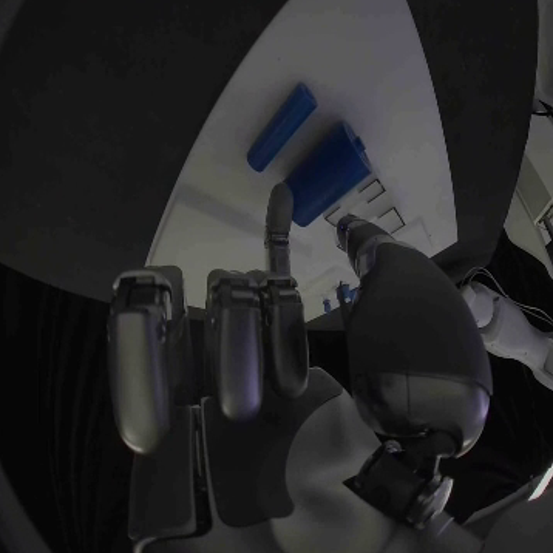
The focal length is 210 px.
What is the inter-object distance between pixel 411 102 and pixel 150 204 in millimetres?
209

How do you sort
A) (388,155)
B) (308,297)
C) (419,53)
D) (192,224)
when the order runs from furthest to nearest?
(308,297) > (192,224) > (388,155) > (419,53)

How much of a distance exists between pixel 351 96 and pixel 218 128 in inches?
3.26

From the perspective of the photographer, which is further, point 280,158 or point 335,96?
point 280,158

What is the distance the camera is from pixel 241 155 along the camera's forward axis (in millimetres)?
128

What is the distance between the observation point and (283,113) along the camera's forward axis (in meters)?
0.098

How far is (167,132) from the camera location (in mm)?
110

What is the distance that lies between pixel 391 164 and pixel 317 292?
0.232 meters

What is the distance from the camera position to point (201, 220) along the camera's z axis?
0.548ft

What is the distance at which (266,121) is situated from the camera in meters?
0.111

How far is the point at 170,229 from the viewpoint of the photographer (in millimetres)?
167

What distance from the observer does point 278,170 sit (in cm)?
14.1

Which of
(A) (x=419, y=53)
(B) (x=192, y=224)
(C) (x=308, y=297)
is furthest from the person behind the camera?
(C) (x=308, y=297)

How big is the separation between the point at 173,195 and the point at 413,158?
0.647 feet

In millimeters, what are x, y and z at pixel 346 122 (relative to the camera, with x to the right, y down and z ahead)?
(42, -77, 110)

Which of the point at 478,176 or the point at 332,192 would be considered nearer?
the point at 332,192

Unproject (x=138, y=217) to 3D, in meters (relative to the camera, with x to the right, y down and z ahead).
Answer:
(-0.126, -0.039, 0.164)

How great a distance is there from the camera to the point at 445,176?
15.4cm

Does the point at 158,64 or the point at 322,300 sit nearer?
the point at 158,64

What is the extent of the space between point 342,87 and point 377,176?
0.250ft

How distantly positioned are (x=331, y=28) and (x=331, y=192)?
3.01 inches

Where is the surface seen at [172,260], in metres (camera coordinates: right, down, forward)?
(-0.105, -0.011, 0.197)

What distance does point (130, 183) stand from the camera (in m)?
0.135
